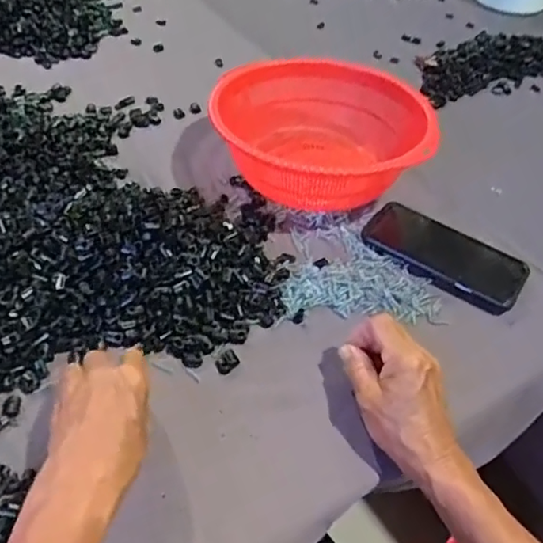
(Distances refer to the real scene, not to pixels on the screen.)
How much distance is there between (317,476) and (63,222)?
30.4cm

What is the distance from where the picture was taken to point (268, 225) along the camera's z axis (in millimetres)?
599

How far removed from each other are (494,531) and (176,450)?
22.5cm

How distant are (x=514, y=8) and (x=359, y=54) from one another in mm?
401

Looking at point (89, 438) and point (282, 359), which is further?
point (282, 359)

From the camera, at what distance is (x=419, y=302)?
555 millimetres

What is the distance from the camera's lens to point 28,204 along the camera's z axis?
552 mm

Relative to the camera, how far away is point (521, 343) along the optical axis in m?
0.544

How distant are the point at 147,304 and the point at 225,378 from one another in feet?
0.311

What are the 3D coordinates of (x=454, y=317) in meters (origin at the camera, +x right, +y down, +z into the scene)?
(0.172, 0.043, 0.542)

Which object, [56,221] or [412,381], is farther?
[56,221]

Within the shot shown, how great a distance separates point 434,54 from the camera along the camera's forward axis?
945 millimetres

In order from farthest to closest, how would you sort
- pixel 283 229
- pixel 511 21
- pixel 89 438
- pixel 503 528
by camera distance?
pixel 511 21, pixel 283 229, pixel 503 528, pixel 89 438

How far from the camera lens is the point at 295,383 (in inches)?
19.04

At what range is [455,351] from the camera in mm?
530

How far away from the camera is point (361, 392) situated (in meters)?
0.435

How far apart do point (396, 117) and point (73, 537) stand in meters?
0.542

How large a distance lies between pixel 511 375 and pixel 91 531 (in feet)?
1.277

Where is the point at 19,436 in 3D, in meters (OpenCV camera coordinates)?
(-0.185, 0.121, 0.424)

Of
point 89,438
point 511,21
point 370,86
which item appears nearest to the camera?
point 89,438

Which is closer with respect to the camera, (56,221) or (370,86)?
(56,221)

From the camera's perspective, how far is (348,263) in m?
0.580

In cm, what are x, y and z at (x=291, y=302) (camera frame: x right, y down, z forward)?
(1.9, 2.9, 53.2)
